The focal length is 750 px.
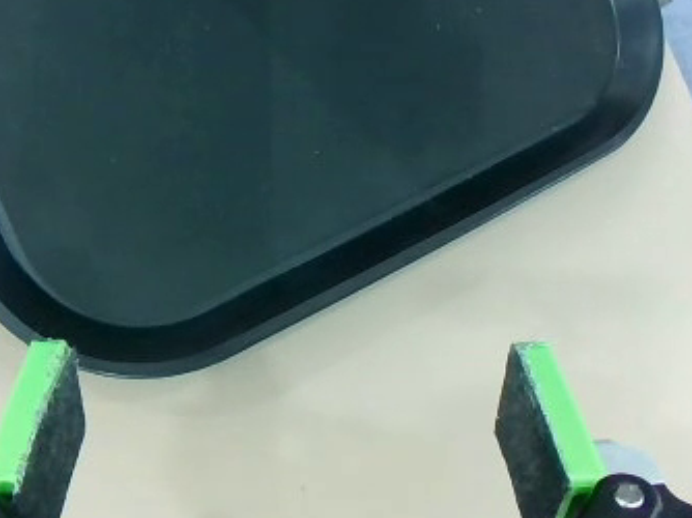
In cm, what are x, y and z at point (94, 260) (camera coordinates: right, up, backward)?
(-7.7, -0.1, -22.2)

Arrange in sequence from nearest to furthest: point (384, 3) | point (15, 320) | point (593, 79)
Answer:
point (15, 320) < point (384, 3) < point (593, 79)

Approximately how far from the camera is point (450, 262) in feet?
0.846

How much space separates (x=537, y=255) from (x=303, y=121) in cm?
9.8

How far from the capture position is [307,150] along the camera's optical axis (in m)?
0.242

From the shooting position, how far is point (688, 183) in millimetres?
290

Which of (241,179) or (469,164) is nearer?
(241,179)

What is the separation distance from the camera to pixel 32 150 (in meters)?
0.217

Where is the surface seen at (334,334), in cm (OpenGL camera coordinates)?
(-0.4, -2.5, -24.5)

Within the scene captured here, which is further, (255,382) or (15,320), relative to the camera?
(255,382)

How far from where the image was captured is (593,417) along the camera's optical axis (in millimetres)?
272

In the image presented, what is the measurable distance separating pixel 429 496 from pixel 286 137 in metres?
0.132

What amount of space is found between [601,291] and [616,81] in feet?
0.268

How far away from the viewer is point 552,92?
0.882ft

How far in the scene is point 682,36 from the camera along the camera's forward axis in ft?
4.052

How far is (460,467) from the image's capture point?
0.840 ft

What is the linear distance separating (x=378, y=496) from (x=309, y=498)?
2.4 cm

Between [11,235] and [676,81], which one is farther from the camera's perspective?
[676,81]

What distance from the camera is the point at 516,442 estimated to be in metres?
0.120

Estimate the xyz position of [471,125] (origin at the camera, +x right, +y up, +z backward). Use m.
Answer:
(0.045, 0.046, -0.259)

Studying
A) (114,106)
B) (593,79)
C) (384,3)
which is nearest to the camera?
(114,106)

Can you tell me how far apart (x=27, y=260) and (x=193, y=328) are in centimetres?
5.6
